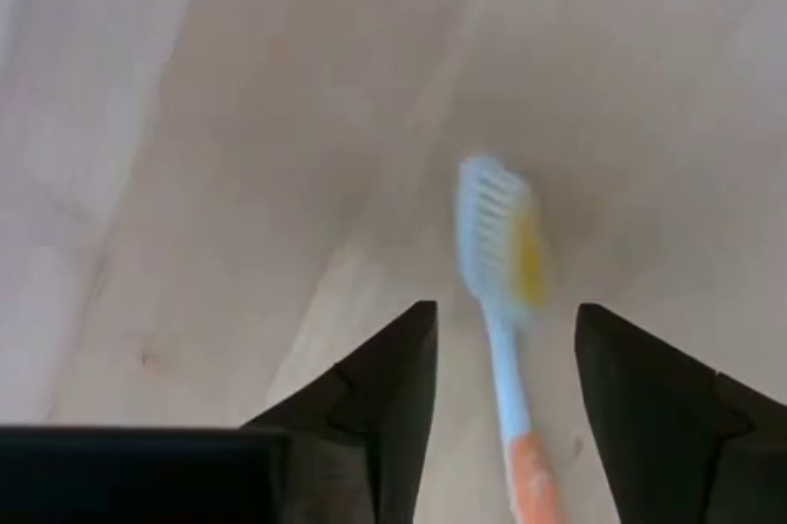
Forward distance along the tool axis, fingertips to the blue-and-orange toothbrush @ <505, 326>? I need it in centimetres. Number only. 1.0
